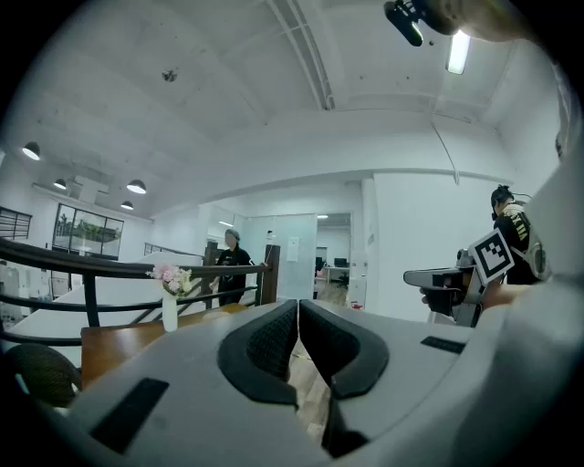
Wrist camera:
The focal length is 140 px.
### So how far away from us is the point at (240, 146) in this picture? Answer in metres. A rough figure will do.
around 2.3 metres

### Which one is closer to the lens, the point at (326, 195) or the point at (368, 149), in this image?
the point at (368, 149)

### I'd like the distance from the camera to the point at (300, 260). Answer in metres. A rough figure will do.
around 3.6 metres

